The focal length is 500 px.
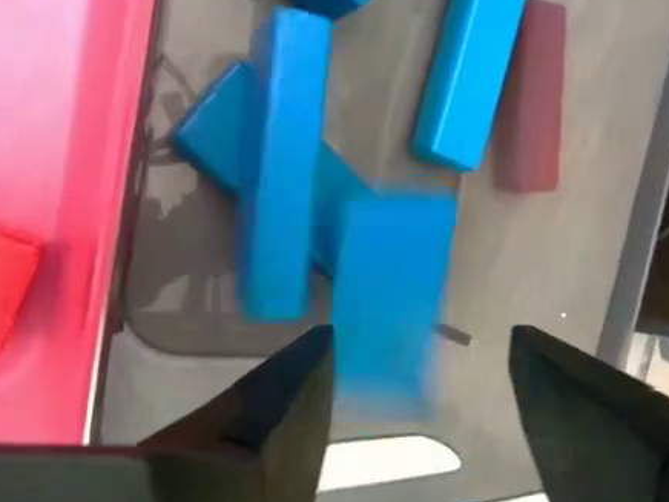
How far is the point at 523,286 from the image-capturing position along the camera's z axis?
23.7cm

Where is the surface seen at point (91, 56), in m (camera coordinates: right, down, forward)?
(-0.065, -0.052, 0.137)

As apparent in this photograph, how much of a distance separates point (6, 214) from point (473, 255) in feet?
0.558

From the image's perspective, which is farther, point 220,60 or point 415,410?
point 415,410

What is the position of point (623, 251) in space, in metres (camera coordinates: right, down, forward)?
(0.164, 0.000, 0.271)

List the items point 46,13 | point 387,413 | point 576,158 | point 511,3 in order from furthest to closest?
point 576,158, point 387,413, point 511,3, point 46,13

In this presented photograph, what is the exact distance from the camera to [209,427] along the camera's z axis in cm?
6.3

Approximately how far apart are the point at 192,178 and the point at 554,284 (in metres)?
0.186

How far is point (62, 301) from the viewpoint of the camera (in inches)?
5.59

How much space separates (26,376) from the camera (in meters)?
0.140

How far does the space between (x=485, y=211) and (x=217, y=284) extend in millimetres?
120

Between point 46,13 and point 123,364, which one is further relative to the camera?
point 123,364

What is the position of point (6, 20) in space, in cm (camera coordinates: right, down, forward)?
(-8.1, -5.7, 12.8)

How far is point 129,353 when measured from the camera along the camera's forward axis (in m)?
0.158

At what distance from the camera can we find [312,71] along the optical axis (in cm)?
13.4

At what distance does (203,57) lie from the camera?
0.500ft

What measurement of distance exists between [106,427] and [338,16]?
0.148m

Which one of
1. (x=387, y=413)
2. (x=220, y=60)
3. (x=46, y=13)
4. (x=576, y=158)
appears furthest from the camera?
(x=576, y=158)

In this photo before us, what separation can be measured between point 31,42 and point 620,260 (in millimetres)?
284

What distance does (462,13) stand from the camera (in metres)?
0.174

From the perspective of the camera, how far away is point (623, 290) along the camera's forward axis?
27.3 centimetres

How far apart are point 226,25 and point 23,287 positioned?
9.3 cm

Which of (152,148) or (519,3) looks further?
(519,3)
